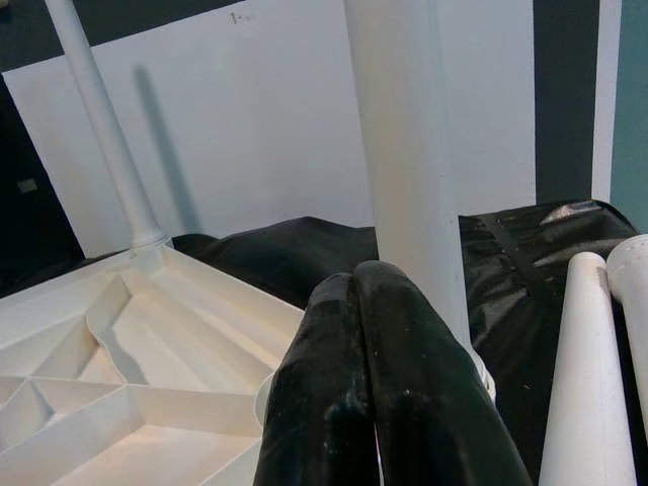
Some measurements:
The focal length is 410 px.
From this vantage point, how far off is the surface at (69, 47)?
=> about 47.2 cm
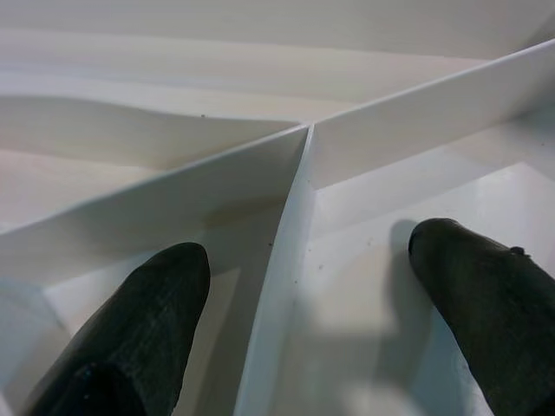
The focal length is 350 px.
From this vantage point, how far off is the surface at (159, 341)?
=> about 6.4 cm
